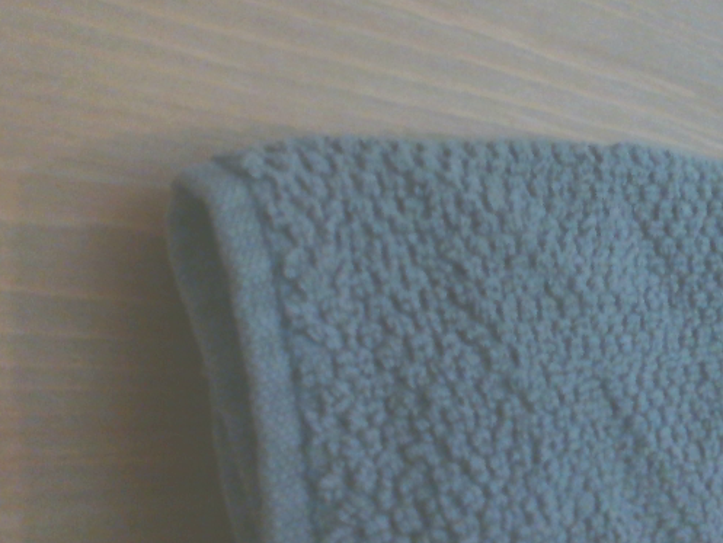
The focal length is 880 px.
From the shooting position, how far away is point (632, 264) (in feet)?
0.614

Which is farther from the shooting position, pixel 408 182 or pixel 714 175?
pixel 714 175

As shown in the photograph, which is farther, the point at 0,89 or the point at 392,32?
the point at 392,32

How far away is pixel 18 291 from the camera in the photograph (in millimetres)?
127

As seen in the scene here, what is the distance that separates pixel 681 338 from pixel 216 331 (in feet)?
0.373

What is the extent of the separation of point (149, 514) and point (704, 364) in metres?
0.128

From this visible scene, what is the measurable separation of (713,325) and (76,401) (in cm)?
14.3

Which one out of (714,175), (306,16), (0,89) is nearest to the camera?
(0,89)

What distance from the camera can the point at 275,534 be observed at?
12.7cm

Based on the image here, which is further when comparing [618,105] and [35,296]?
[618,105]

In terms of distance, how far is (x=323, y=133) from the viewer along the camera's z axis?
0.160 meters

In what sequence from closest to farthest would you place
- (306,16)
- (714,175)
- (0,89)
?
(0,89) < (306,16) < (714,175)

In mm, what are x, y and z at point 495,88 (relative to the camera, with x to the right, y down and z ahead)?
(29, -39, 187)

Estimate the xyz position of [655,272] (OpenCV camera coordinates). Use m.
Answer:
(0.064, 0.000, 0.193)

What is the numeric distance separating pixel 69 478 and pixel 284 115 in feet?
0.227

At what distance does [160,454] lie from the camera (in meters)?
0.137

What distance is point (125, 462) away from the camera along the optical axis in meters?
0.133

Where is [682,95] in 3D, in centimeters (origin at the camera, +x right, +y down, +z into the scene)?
(8.3, -4.6, 22.7)

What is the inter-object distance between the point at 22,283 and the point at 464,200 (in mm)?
74

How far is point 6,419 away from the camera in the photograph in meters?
0.125

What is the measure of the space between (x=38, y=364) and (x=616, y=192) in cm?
12.0

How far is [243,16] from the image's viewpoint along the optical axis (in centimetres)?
15.3

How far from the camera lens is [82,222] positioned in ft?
0.437
